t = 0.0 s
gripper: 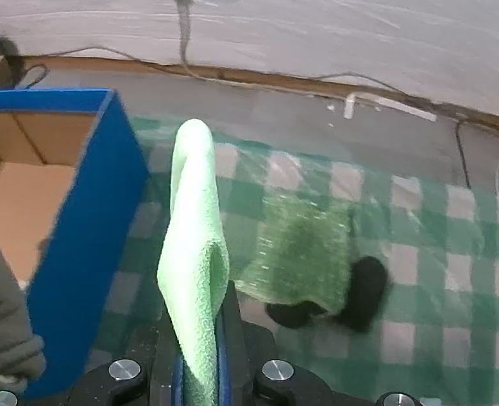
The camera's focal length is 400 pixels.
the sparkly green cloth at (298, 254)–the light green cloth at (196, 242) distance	21.3 cm
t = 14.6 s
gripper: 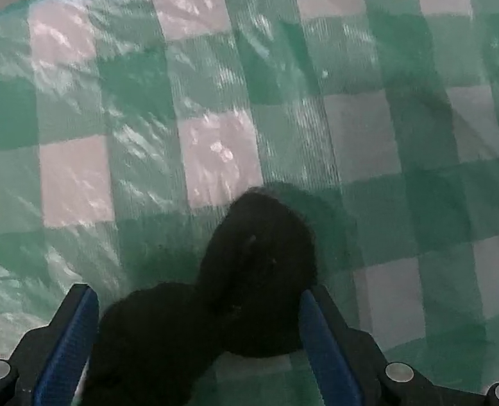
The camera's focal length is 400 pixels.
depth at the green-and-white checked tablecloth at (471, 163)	15.8 cm
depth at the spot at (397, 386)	7.4 cm
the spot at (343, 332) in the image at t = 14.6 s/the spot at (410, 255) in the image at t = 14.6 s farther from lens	the spot at (410, 255) in the image at t = 14.6 s
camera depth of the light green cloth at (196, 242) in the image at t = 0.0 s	9.4 cm
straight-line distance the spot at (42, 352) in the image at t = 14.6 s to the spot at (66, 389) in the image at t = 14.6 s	1.1 cm
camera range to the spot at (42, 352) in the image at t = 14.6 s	7.8 cm
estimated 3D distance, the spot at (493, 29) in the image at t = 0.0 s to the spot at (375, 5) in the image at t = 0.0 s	27.1 cm
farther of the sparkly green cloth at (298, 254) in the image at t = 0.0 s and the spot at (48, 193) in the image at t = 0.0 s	the spot at (48, 193) in the image at t = 0.0 s
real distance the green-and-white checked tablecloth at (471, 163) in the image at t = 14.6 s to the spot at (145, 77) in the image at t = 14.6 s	14.7 cm
